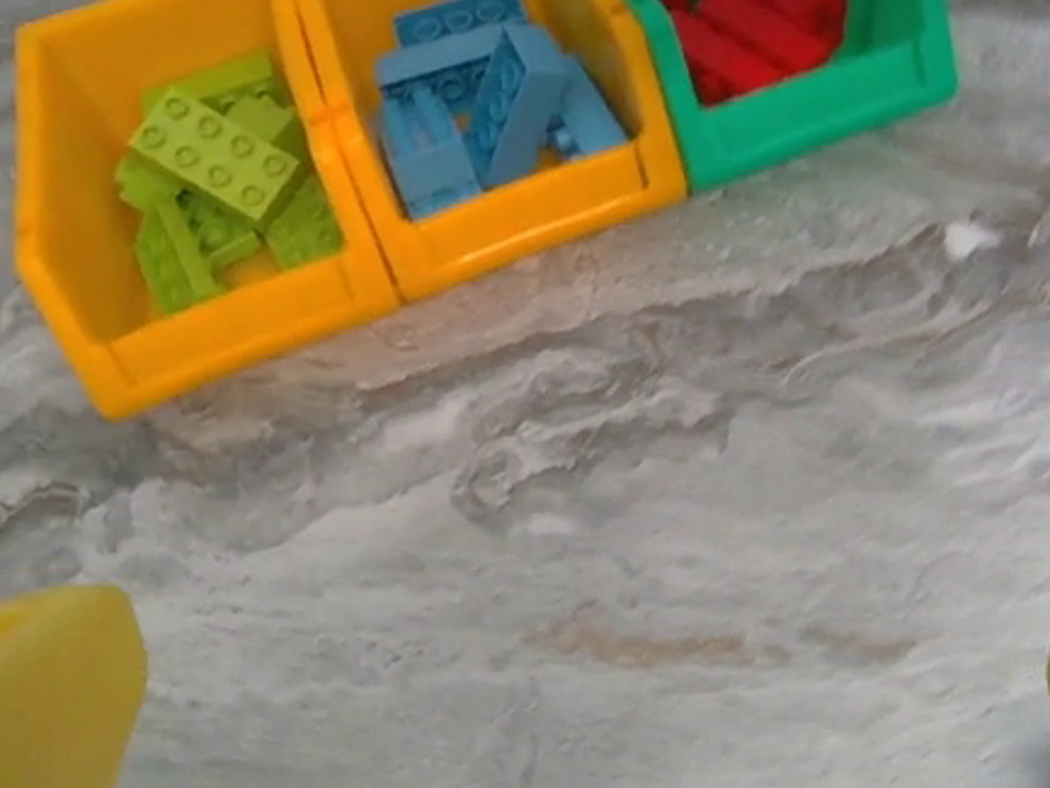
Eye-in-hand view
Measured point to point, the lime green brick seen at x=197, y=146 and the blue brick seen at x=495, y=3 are 0.16 m apart.
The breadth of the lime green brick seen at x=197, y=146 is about 0.03 m.
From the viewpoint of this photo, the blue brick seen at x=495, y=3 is 0.46 m away.
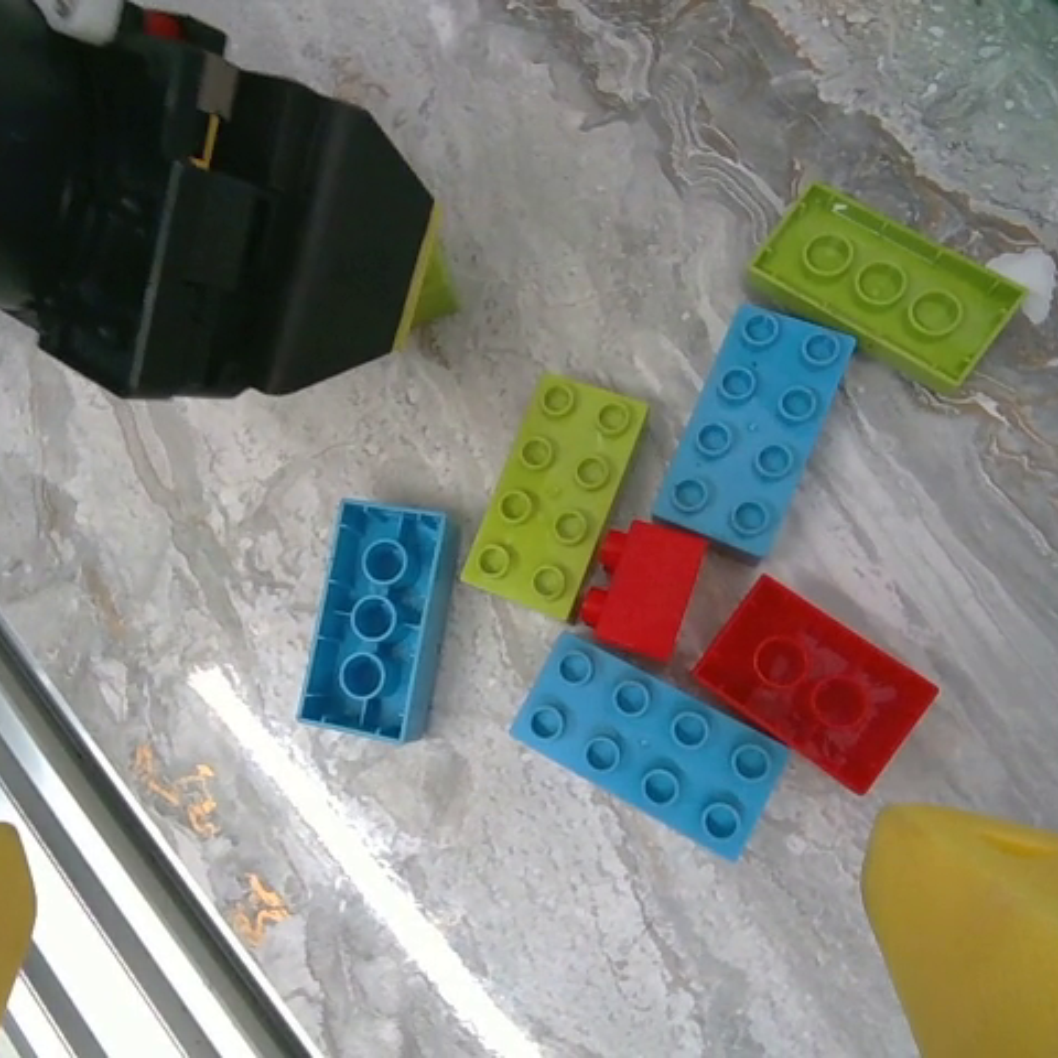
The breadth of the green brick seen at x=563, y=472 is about 0.03 m.
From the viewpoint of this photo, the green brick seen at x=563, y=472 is 0.24 m away.
